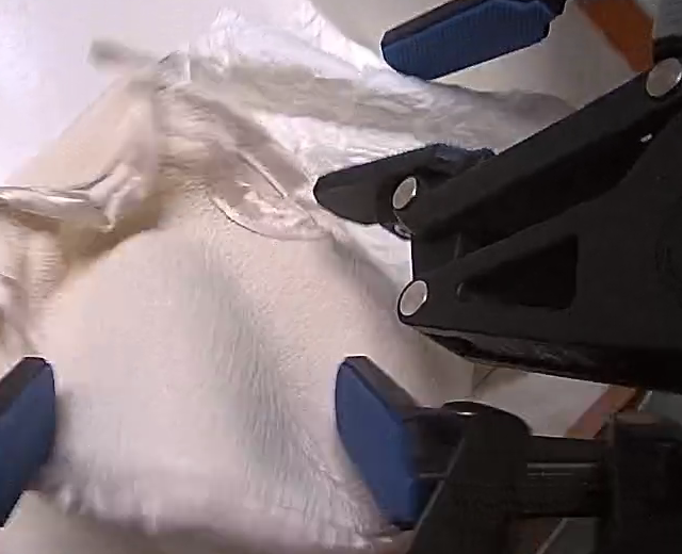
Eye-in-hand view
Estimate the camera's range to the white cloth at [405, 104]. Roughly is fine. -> 19 centimetres.
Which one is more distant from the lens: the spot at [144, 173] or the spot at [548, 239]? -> The spot at [144, 173].
